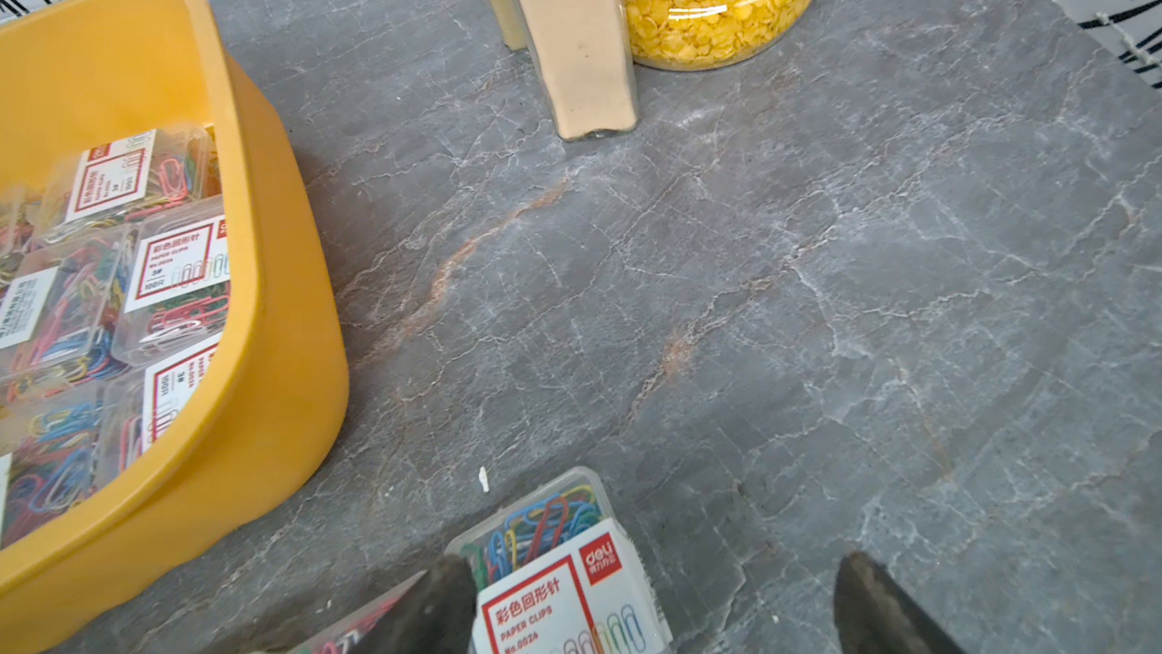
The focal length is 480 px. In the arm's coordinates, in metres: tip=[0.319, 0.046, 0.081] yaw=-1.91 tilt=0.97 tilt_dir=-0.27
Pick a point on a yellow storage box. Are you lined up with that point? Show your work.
Yellow storage box: pixel (117, 64)
Spot straight below the gripper: (678, 582)
Gap right in the picture: about -0.263 m
Gap up in the picture: about 0.200 m
Picture right, in the arm's axes = (cos(yaw), sin(yaw)) = (cos(-1.91), sin(-1.91)) = (-0.333, -0.943)
Picture up, in the arm's axes = (-sin(yaw), cos(yaw)) = (0.943, -0.333)
Move = gap right * picture right + gap up * picture up = -0.263 * (-0.333, -0.943) + 0.200 * (0.943, -0.333) = (0.276, 0.181) m
New position = tip + move = (0.319, 0.046) + (0.276, 0.181) = (0.595, 0.227) m
Distance to move = sqrt(0.276^2 + 0.181^2) = 0.330 m
Lined up (within 0.02 m)? 0.330 >= 0.02, so no
